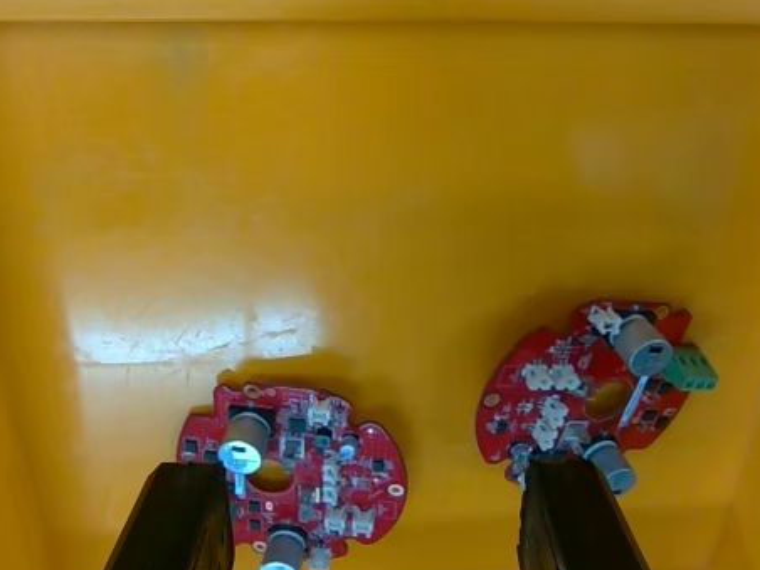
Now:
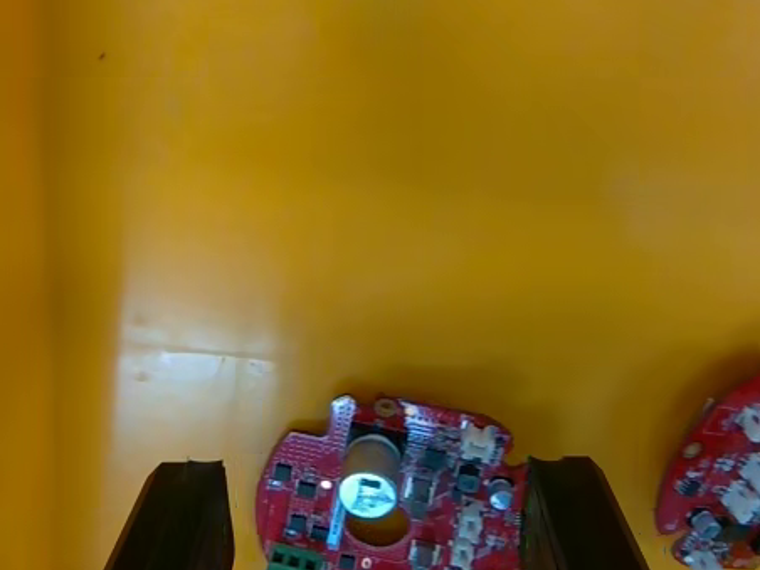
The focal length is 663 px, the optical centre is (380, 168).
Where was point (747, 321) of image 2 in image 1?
[527, 297]
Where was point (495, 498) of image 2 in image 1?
[342, 449]
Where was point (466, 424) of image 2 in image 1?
[312, 398]
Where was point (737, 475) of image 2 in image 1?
[539, 414]
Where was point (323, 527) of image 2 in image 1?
[231, 482]
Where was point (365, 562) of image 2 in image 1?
[268, 505]
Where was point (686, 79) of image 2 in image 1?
[424, 127]
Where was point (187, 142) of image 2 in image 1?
[60, 221]
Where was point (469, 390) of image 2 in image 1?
[318, 371]
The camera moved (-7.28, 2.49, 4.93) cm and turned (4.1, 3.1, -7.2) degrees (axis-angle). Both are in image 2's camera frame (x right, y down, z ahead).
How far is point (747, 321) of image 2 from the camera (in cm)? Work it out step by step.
Match in image 1: (527, 297)
Lens distortion: small
Without the rotation = (527, 297) rotated by (-4.1, -3.1, 7.2) degrees = (472, 361)
Shift in x = 472 − 747 = -275 px
Pixels from centre = 472 − 380 = 92 px
Depth = (focal length × move right − pixels from centre × move ahead) / shift = (663 × (-7.28) − 92 × 4.93) / (-275) = (-4826.64 − 453.56) / (-275) = -5280.2 / (-275) = 19.2 cm
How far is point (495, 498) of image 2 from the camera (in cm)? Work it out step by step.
Match in image 1: (342, 449)
Lens distortion: small
Without the rotation = (342, 449) rotated by (-4.1, -3.1, 7.2) degrees = (265, 499)
Shift in x = 265 − 495 = -230 px
Pixels from centre = 265 − 380 = -115 px
Depth = (focal length × move right − pixels from centre × move ahead) / shift = (663 × (-7.28) − (-115) × 4.93) / (-230) = (-4826.64 − (-566.95)) / (-230) = -4259.69 / (-230) = 18.5 cm
